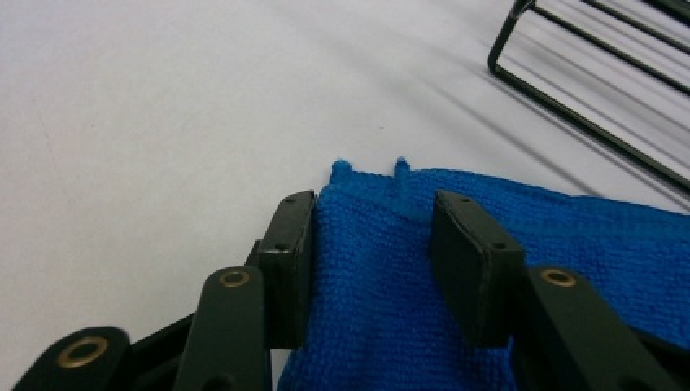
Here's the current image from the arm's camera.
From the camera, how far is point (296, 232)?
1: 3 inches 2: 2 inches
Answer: 1
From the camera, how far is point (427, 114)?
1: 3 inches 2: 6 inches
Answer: 2
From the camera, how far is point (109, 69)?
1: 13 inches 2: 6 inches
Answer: 2
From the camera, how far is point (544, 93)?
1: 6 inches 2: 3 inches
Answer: 1
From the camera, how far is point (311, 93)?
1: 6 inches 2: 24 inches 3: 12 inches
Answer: 1
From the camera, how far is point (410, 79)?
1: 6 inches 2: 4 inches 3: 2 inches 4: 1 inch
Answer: 1
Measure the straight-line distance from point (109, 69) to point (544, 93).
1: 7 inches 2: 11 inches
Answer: 1
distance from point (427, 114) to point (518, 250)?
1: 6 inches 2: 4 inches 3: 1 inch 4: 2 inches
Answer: 2
